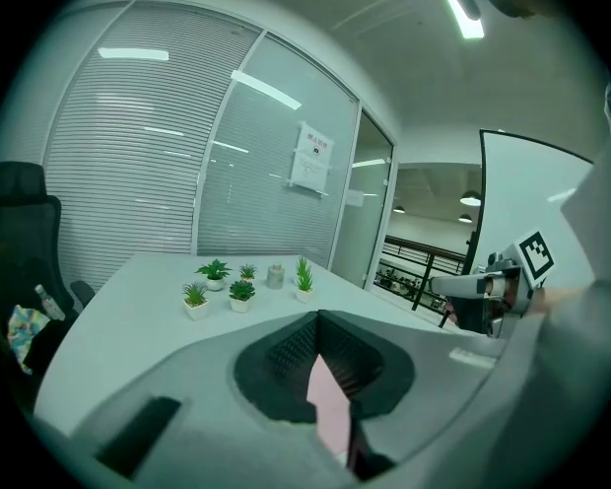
**camera to the spot at pixel (362,129) longer than camera to the spot at pixel (350,268)? Return JSON.**
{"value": false}

**The spot at pixel (354,244) or the spot at pixel (313,180): which one is farther away from the camera? Return JSON.**
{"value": "spot at pixel (354,244)"}

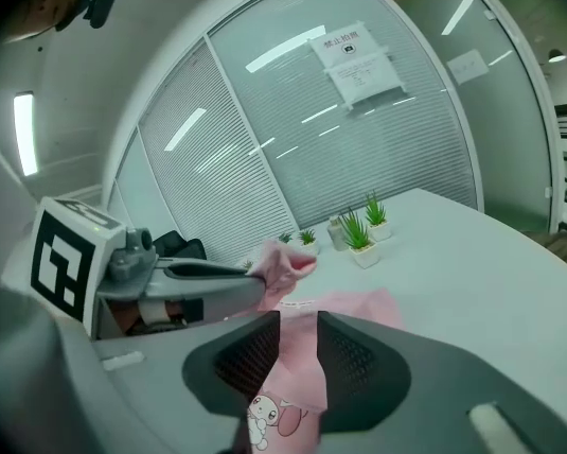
**camera to the spot at pixel (338,222) longer than camera to the spot at pixel (414,250)? Return JSON.**
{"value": true}

**The spot at pixel (245,285) or the spot at pixel (270,101): which one is farther away from the camera? Return JSON.**
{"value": "spot at pixel (270,101)"}

